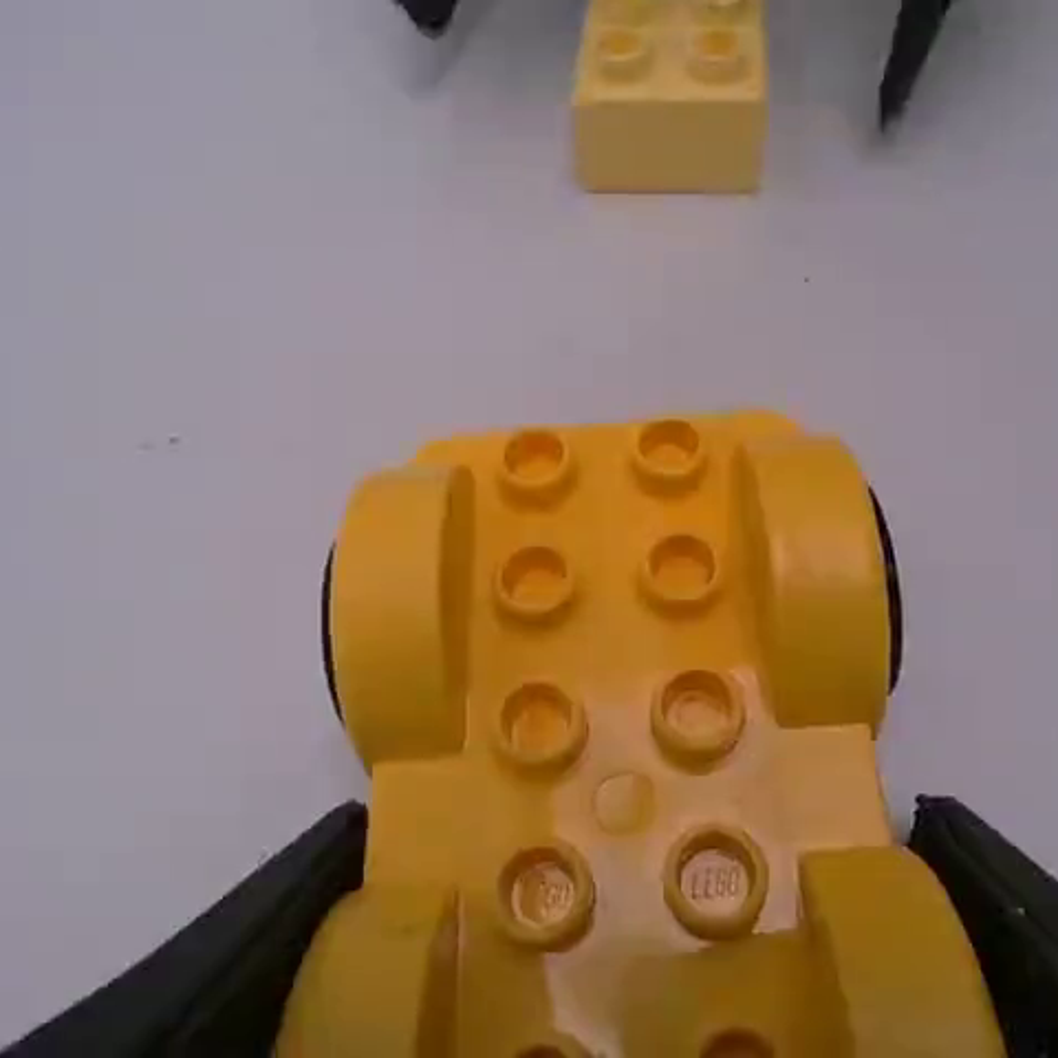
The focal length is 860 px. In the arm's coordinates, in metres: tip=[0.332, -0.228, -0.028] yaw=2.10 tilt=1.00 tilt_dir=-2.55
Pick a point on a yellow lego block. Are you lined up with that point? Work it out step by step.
Yellow lego block: at (668, 71)
Going straight down, the gripper lands at: (651, 849)
Error right in the image ~ 0.005 m
Error up in the image ~ 0.122 m
Image right, in the arm's axes = (cos(yaw), sin(yaw)) = (cos(2.10), sin(2.10)) = (-0.505, 0.863)
Image up, in the arm's axes = (-sin(yaw), cos(yaw)) = (-0.863, -0.505)
Move = error right * image right + error up * image up = 0.005 * (-0.505, 0.863) + 0.122 * (-0.863, -0.505) = (-0.108, -0.057) m
New position = tip + move = (0.332, -0.228) + (-0.108, -0.057) = (0.224, -0.285) m
Distance to move = sqrt((-0.108)**2 + (-0.057)**2) = 0.122 m
Lined up (within 0.02 m)? 0.122 >= 0.02, so no
